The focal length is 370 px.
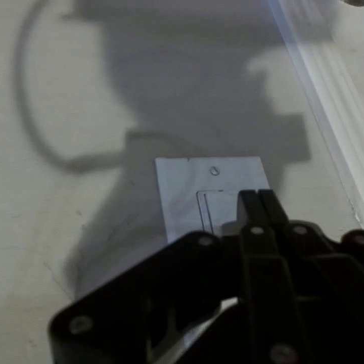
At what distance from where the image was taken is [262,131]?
0.286 metres

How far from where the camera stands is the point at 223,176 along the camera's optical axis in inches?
10.06

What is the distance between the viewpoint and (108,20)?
301 mm

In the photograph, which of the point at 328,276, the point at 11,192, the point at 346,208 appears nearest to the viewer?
the point at 328,276

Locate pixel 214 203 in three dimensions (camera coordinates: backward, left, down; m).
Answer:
(-0.243, -0.022, 0.014)

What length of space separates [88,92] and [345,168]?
200 millimetres

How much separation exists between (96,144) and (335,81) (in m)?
0.224

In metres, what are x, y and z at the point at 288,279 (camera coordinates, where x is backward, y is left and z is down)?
(-0.094, -0.027, 0.025)

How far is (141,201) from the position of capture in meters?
0.232

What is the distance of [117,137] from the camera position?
0.250 meters

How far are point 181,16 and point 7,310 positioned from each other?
0.873ft

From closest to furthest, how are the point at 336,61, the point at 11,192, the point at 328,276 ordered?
the point at 328,276 < the point at 11,192 < the point at 336,61

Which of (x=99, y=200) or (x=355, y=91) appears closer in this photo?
(x=99, y=200)

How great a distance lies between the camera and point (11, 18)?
27.5cm

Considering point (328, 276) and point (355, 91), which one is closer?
point (328, 276)

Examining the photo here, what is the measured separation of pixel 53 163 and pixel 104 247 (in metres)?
0.062

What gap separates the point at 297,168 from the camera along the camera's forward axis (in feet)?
0.910

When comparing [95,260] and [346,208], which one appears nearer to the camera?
[95,260]

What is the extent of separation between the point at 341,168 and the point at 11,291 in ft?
0.787

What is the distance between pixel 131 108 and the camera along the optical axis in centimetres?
26.5

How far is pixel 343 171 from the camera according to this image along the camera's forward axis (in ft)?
0.931

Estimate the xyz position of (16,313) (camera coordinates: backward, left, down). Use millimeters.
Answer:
(-187, 82, 65)

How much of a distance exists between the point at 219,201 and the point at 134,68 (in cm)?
12.2
